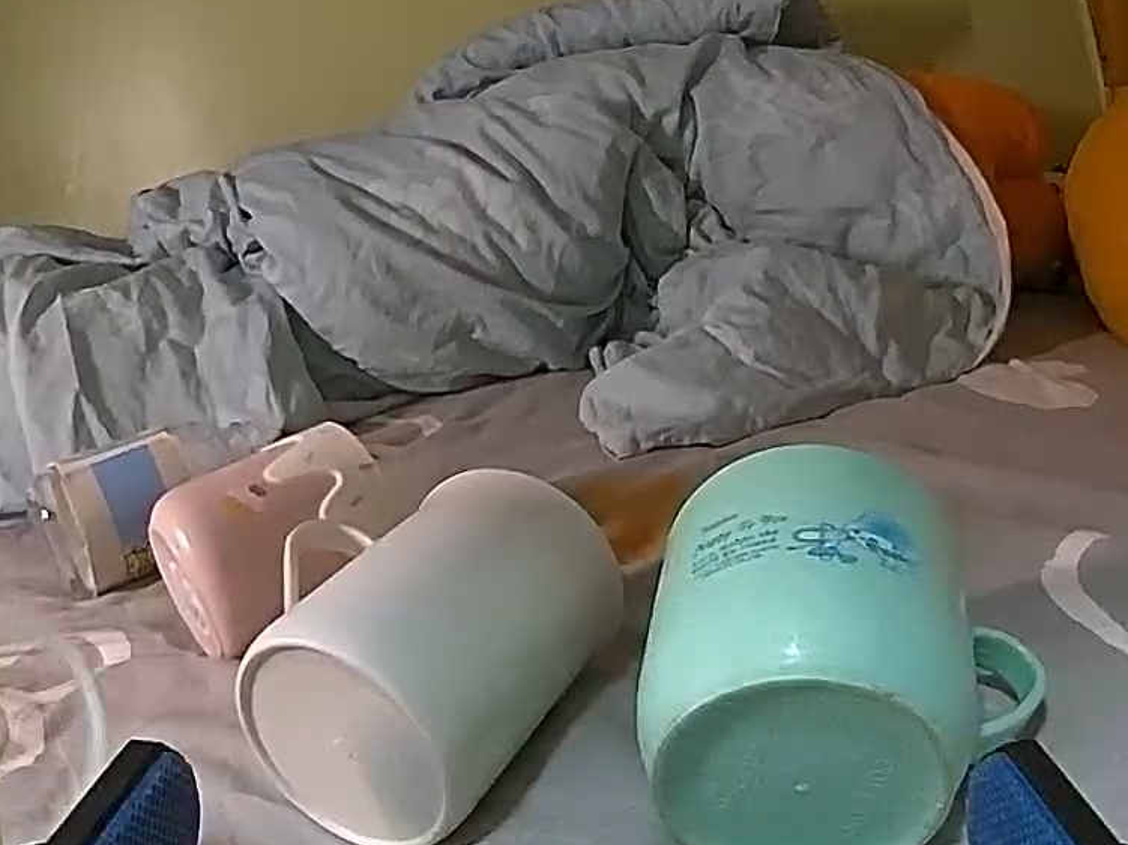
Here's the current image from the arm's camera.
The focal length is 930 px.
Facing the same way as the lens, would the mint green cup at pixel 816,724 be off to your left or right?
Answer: Right
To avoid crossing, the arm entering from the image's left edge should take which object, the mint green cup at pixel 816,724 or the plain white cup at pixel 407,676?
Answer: The plain white cup
